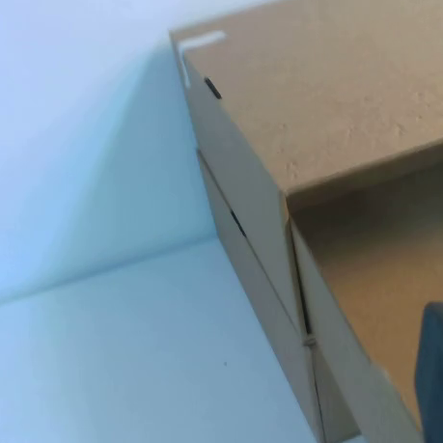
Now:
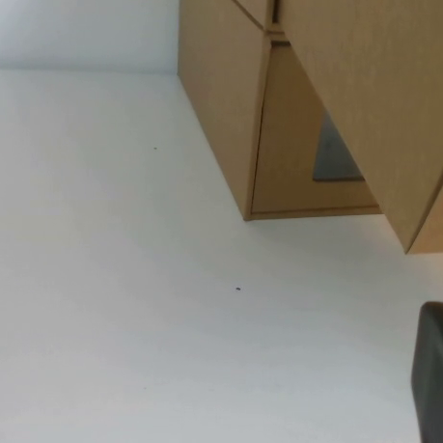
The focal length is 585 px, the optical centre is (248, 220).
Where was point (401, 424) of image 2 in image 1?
out of view
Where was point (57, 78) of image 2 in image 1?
[145, 326]
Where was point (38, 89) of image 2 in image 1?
[135, 348]
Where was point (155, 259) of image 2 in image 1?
out of view
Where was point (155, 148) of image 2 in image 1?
[252, 407]
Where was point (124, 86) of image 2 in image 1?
[203, 318]
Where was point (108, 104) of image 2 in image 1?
[197, 352]
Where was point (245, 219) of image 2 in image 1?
out of view
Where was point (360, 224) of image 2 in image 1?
out of view
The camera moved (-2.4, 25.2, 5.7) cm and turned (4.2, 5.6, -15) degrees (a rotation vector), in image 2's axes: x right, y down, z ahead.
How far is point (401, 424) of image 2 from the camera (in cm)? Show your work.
Match in image 1: out of view, so can't triangulate
Estimated depth ≈ 26.6 cm
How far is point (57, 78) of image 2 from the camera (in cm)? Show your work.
Match in image 1: (145, 326)
Lens distortion: small
Without the rotation = (145, 326) rotated by (-4.2, -5.6, 15) degrees = (53, 334)
Disparity in y = 334 − 78 = 256 px
Pixels from centre = 334 − 220 = 114 px
Depth = (focal length × move down − pixels from centre × move ahead) / disparity = (585 × 25.2 − 114 × 5.7) / 256 = (14742 − 649.8) / 256 = 14092.2 / 256 = 55.0 cm
